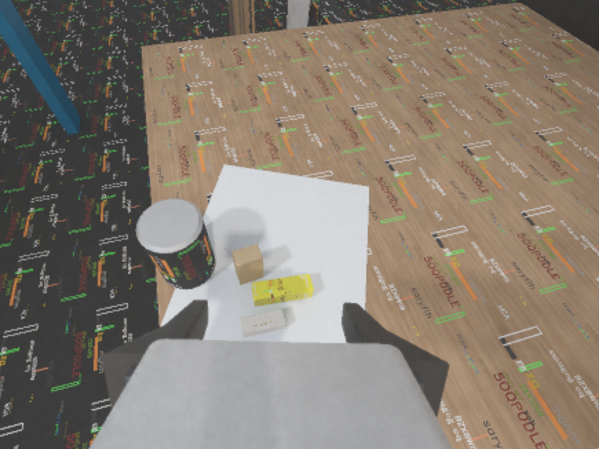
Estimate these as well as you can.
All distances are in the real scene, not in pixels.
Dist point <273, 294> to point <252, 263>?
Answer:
4.7 centimetres
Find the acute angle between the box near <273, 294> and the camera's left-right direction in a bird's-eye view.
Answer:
13 degrees
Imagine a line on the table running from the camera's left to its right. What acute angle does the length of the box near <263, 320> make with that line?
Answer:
17 degrees
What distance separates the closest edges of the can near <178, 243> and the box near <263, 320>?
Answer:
7.4 centimetres
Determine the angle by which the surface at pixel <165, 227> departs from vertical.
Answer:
90 degrees
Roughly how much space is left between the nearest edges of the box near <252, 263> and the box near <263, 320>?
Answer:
5.0 centimetres
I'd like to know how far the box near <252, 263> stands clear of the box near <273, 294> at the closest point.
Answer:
1.2 centimetres
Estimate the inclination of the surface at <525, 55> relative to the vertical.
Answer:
90 degrees
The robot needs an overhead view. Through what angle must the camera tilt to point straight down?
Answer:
35 degrees
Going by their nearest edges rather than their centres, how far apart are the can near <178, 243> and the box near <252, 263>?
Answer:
2.9 centimetres
